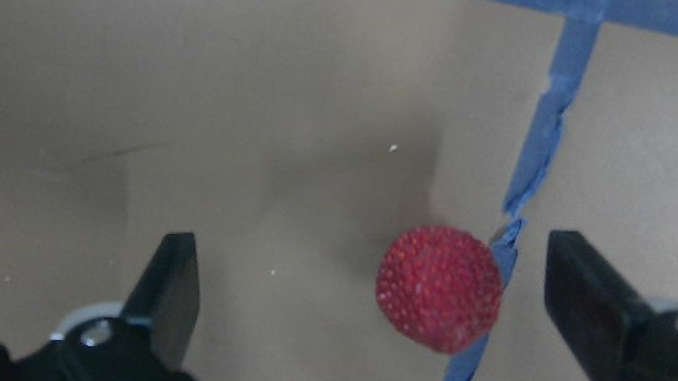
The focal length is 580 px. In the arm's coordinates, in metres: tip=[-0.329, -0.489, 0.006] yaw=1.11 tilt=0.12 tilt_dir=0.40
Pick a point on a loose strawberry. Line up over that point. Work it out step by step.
Loose strawberry: pixel (441, 288)
Where the gripper would land: (369, 247)
Error right in the image: about 0.016 m
Error up in the image: about -0.002 m
Image right, in the arm's axes = (cos(yaw), sin(yaw)) = (cos(1.11), sin(1.11)) = (0.445, 0.896)
Image up, in the arm's axes = (-sin(yaw), cos(yaw)) = (-0.896, 0.445)
Move = error right * image right + error up * image up = 0.016 * (0.445, 0.896) + (-0.002) * (-0.896, 0.445) = (0.009, 0.013) m
New position = tip + move = (-0.329, -0.489) + (0.009, 0.013) = (-0.320, -0.476) m
Length of the move = sqrt(0.009^2 + 0.013^2) = 0.016 m
Already lined up (within 0.02 m)? 0.016 < 0.02, so yes
